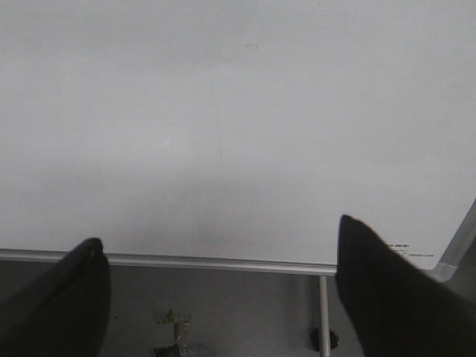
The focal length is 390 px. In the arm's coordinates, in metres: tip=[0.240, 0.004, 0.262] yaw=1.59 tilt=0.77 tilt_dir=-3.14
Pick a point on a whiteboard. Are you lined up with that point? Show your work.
Whiteboard: pixel (184, 119)
Spot straight below the gripper: (222, 323)
Error right in the image ≈ -0.030 m
Error up in the image ≈ 0.142 m
Image right, in the arm's axes = (cos(yaw), sin(yaw)) = (cos(1.59), sin(1.59)) = (-0.019, 1.000)
Image up, in the arm's axes = (-sin(yaw), cos(yaw)) = (-1.000, -0.019)
Move = error right × image right + error up × image up = -0.030 × (-0.019, 1.000) + 0.142 × (-1.000, -0.019) = (-0.141, -0.033) m
Goal = tip + move = (0.240, 0.004) + (-0.141, -0.033) = (0.099, -0.029) m
Distance to move = √((-0.141)² + (-0.033)²) = 0.145 m
Lined up (within 0.02 m)? 0.145 ≥ 0.02, so no
